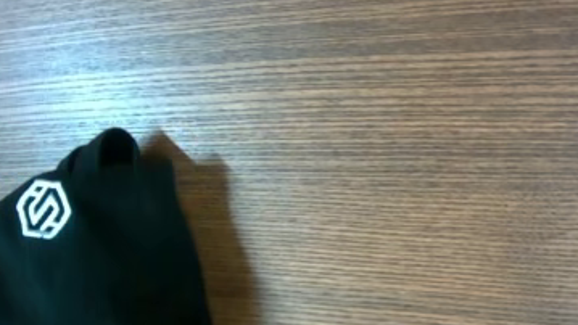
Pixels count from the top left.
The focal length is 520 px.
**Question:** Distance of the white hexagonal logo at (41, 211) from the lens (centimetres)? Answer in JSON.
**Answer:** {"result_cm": 21.0}

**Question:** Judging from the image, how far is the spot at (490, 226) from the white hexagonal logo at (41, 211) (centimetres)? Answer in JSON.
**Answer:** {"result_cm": 17.7}

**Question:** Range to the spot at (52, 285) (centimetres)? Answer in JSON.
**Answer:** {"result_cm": 20.4}

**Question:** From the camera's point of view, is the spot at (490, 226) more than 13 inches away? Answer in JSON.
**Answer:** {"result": false}

